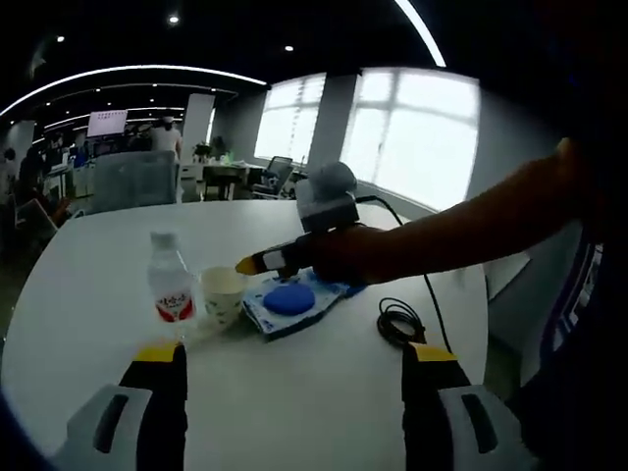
(1) Give me the difference in range between the spot at 444,195 and the spot at 381,247, the first being farther. [centimeters] Format: JSON
Solution: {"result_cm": 145.1}
(2) Report the depth difference of the spot at 342,84 with respect to the spot at 256,423. [centimeters] Format: JSON
Solution: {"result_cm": 197.5}
(3) What distance is the spot at 384,338 from the camera at? [centimeters] Format: JSON
Solution: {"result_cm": 33.1}
